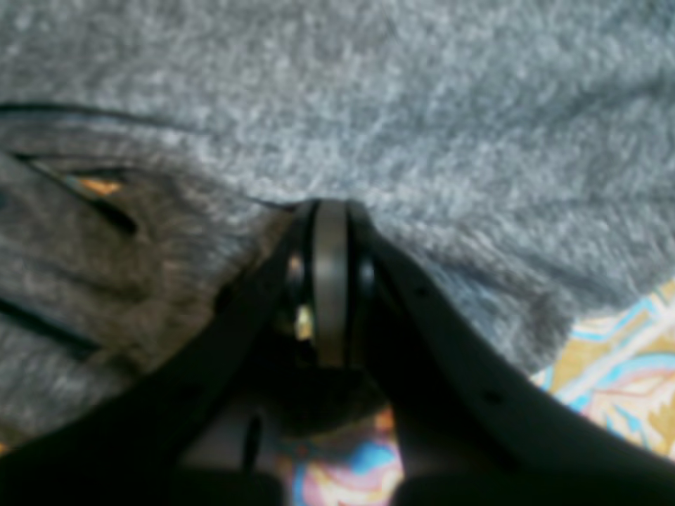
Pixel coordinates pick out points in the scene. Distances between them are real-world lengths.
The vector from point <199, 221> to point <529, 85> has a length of 9.6 centimeters.
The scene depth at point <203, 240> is 9.4 centimeters.
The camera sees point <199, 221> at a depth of 9.5 centimeters.
